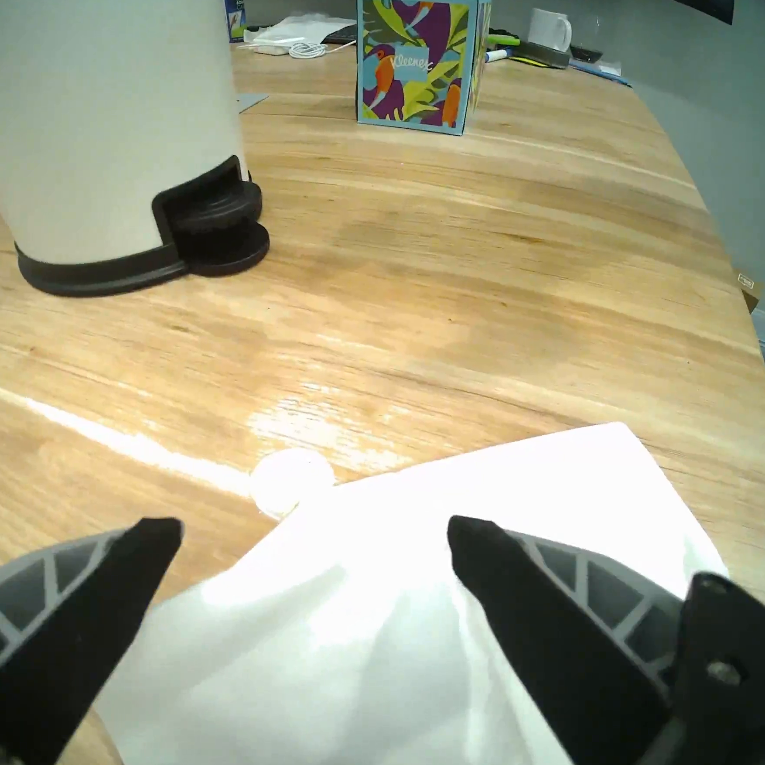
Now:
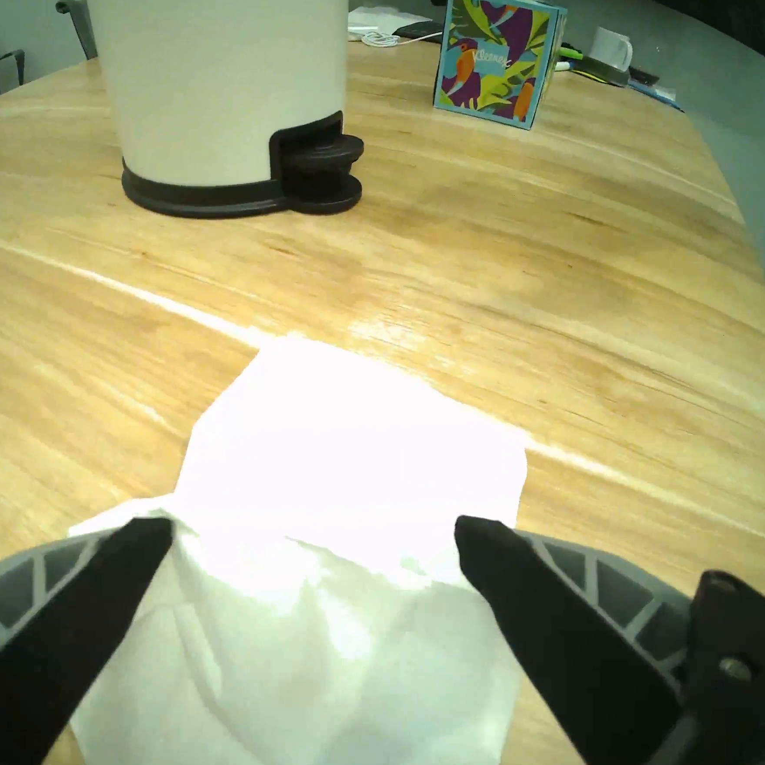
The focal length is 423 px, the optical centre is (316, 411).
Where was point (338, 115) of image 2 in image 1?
[231, 162]
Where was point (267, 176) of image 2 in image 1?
[159, 242]
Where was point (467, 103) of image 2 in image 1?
[392, 114]
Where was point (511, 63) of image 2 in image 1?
[433, 65]
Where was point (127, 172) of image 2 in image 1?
[20, 254]
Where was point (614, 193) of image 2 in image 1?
[556, 199]
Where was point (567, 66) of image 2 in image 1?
[504, 54]
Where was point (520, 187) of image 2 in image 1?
[448, 210]
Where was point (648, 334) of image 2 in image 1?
[597, 380]
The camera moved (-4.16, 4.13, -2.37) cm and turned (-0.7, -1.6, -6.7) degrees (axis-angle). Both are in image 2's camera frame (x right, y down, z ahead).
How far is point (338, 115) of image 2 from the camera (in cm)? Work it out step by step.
Same point in image 1: (231, 162)
Lens distortion: too large to triangulate
Estimated depth ~ 27.1 cm
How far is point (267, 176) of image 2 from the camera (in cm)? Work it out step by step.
Same point in image 1: (159, 242)
Lens distortion: too large to triangulate
Estimated depth ~ 26.5 cm
